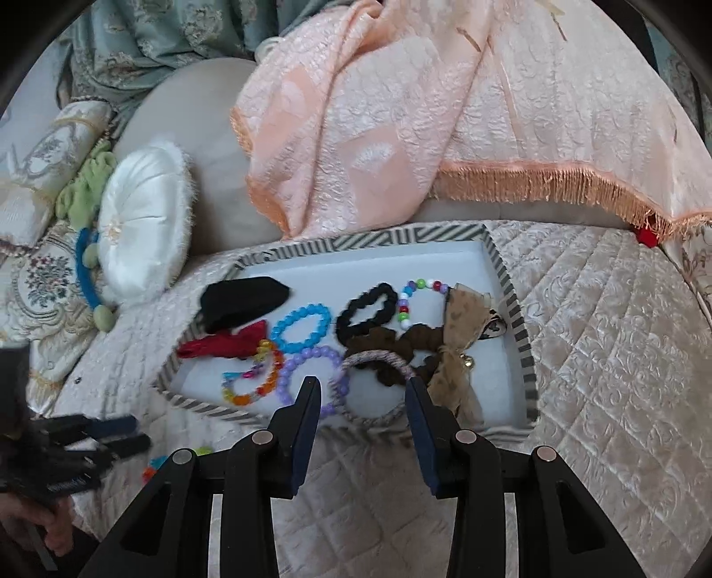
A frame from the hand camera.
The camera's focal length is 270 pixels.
Q1. What's the depth of the striped-rim tray located at (516, 320) in this frame? Round it. Say it as you would aloud.
A1. sixteen centimetres

Q2. How far off is the spot at pixel (301, 511) from whoever took this picture? Round it. Say it as you would aloud.
A2. thirteen centimetres

Q3. Tell me: the peach fringed blanket located at (401, 134) or the spot at pixel (223, 193), which is nearer the camera?
A3. the peach fringed blanket located at (401, 134)

Q4. What's the distance from my viewpoint to the round white cushion located at (143, 214)? Round it. Say it as you would aloud.
A4. thirty-five centimetres

Q5. Kindly provide the distance between the round white cushion located at (143, 214) and the spot at pixel (547, 177). Round it. Say it as you would aloud.
A5. sixty-one centimetres

Q6. How much depth separates the spot at pixel (561, 421) from the spot at pixel (131, 259)? Round it. Say it as you would aloud.
A6. twenty-four centimetres

